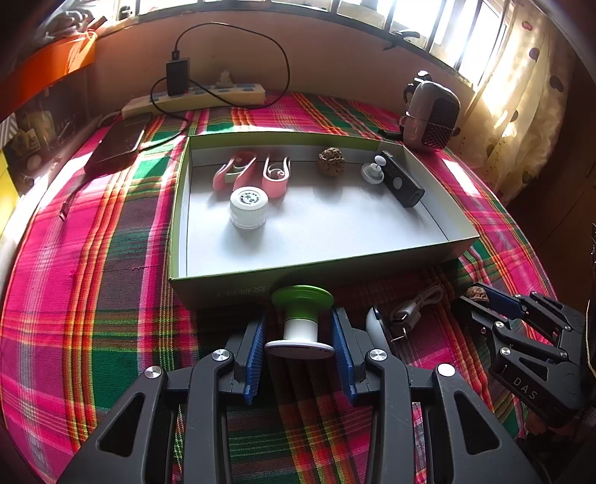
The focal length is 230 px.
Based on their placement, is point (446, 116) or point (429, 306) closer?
point (429, 306)

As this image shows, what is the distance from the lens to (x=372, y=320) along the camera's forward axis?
10.6 cm

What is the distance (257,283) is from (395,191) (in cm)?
18.1

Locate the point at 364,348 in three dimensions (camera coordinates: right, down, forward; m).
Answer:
(0.027, 0.038, 0.084)

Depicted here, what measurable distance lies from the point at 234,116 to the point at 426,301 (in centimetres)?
32.7

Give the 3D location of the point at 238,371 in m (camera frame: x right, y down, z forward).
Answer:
(-0.021, 0.042, 0.073)

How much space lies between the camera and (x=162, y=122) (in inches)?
10.35

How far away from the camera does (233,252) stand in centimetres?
14.8

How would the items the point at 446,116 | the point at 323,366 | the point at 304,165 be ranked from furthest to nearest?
the point at 446,116 → the point at 304,165 → the point at 323,366

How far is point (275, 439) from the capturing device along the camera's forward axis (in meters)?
0.09

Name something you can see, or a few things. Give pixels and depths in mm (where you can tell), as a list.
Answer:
- white jar [248, 207]: 148 mm
- upright green-topped white spool [301, 299]: 111 mm
- green box [178, 208]
- small white knob [372, 171]: 214 mm
- power strip [194, 99]: 283 mm
- dark phone [119, 143]: 194 mm

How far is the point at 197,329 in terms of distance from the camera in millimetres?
115

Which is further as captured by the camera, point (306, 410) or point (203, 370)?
point (306, 410)

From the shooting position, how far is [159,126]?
252 millimetres

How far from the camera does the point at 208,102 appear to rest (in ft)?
0.97

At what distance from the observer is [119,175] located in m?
0.18

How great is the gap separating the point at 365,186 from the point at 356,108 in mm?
334

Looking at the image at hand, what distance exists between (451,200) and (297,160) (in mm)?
163
